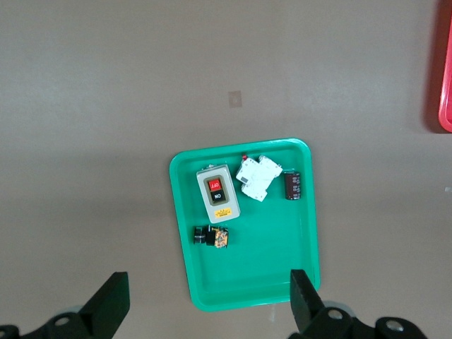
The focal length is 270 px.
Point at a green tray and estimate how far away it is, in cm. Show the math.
Location: (276, 276)
Opposite edges: (237, 144), (259, 305)
Span in the image = sqrt((259 - 237)^2 + (305 - 144)^2) = 162 px
Physical span: about 33.6 cm
Distance = focal length * physical span / span in the image = 270 * 33.6 / 162 = 56.0 cm
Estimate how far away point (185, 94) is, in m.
0.506
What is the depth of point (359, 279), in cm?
58.4
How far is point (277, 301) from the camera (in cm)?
56.6
